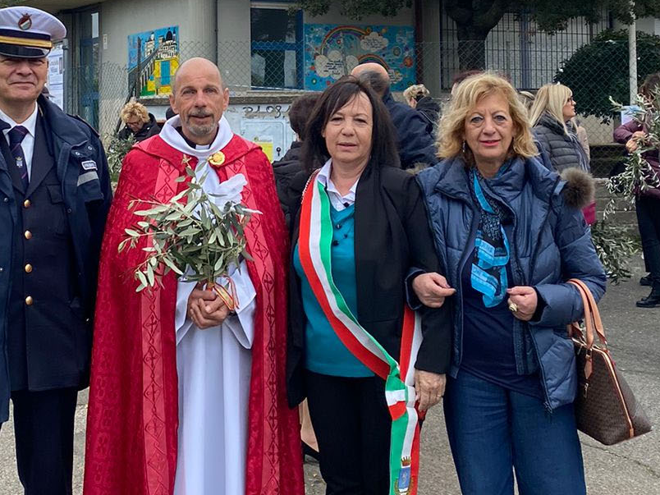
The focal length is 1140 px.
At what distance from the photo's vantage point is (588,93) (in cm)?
2400

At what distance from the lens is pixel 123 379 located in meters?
3.71

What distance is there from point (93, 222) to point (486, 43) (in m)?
22.4

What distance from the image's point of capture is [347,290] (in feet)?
12.1

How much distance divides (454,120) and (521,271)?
526mm

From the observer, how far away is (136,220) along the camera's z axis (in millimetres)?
3625

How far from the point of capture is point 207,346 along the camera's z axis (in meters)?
3.69

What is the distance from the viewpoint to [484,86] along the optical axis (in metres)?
3.62

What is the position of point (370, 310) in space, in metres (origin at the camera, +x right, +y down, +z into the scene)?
(0.13, 0.20, 3.63)

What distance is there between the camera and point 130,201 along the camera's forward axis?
3.69 meters

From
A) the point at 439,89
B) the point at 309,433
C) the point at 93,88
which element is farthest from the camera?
the point at 93,88

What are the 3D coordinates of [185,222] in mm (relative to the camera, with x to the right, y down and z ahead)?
(-430, -73, 3399)

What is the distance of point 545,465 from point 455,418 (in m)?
0.32

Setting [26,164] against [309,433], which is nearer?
[26,164]

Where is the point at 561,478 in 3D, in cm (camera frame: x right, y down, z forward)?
(71, 71, 352)

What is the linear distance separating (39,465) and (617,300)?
25.6 ft

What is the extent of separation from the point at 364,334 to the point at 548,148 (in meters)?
3.69

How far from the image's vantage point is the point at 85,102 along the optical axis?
28.2 m

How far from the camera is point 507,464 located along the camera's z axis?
3.60 m

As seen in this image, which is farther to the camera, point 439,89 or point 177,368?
point 439,89

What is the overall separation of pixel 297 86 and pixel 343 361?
2269 centimetres

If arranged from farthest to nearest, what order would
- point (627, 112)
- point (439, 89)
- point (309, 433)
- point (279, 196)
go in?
1. point (439, 89)
2. point (627, 112)
3. point (309, 433)
4. point (279, 196)

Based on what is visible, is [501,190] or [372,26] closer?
[501,190]
